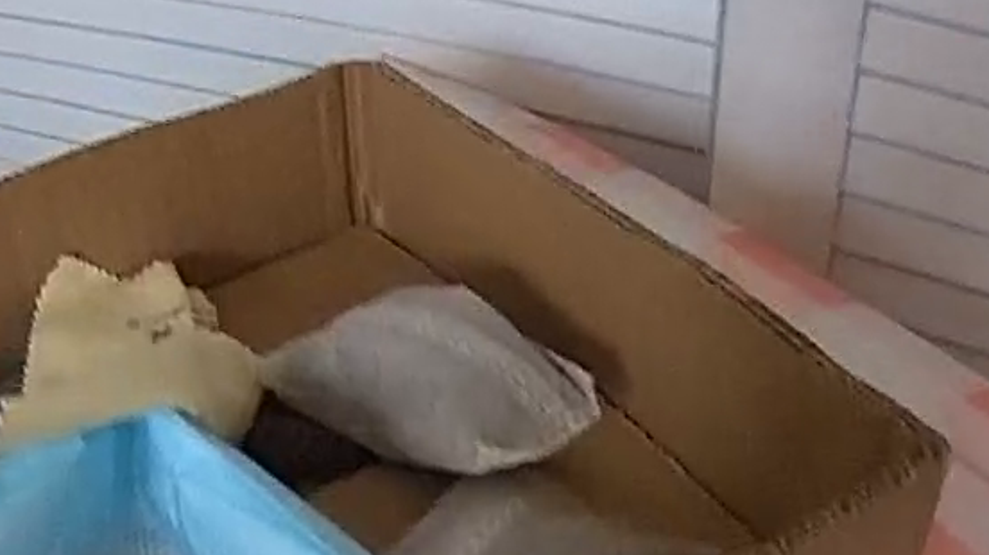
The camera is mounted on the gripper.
<question>will need to grip the grey pouch at (430, 380), how wide is it
Spell it out.</question>
<answer>Five centimetres</answer>
<question>How much distance separates the camera from the cardboard box? Spell it out.</question>
<answer>Forty-five centimetres</answer>
